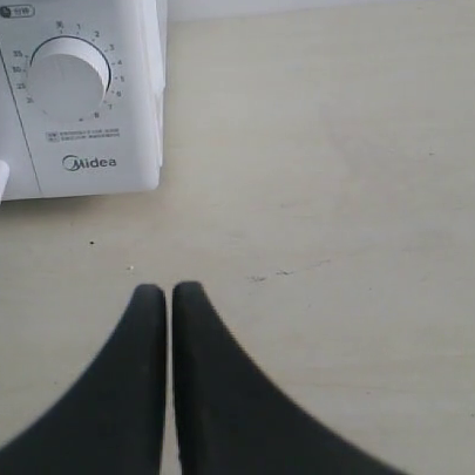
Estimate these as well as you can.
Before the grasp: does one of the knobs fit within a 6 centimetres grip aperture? yes
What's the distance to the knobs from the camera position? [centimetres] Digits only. 32.7
